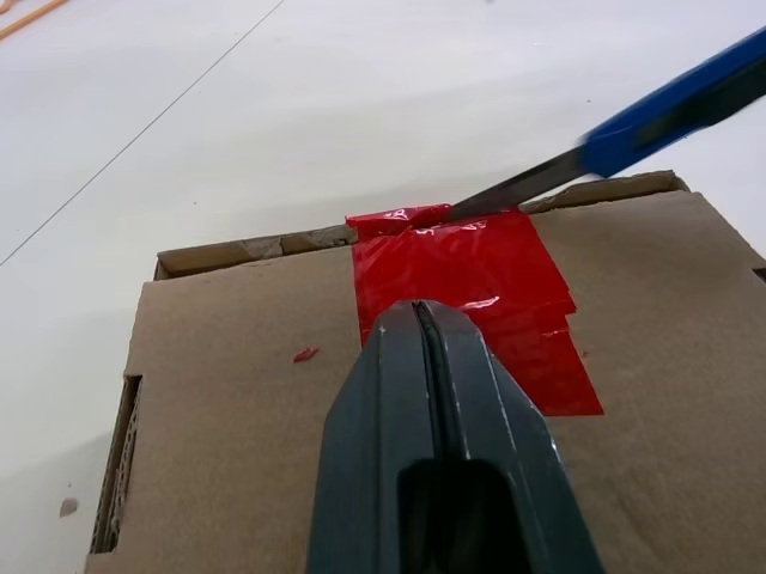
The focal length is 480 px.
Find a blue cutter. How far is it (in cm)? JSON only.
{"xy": [727, 83], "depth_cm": 10.2}
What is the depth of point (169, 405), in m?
0.10
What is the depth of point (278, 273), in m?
0.12
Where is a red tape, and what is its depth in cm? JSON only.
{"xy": [487, 268], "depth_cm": 11.6}
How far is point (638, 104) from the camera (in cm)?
11.1
